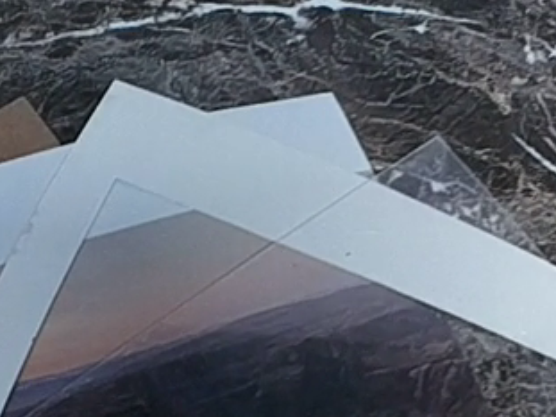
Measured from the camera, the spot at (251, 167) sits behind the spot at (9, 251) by 1.7 inches.
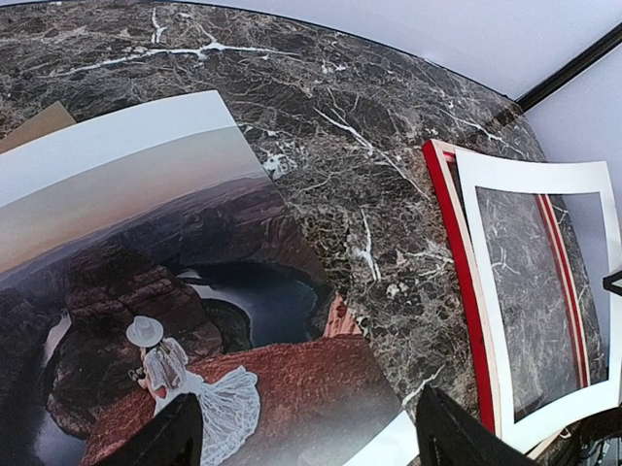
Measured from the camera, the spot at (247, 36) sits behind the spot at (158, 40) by 2.1 inches.
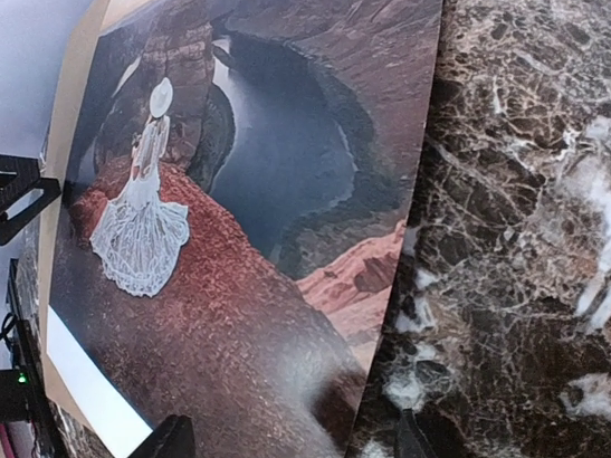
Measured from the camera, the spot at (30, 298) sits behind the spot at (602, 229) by 10.9 inches.
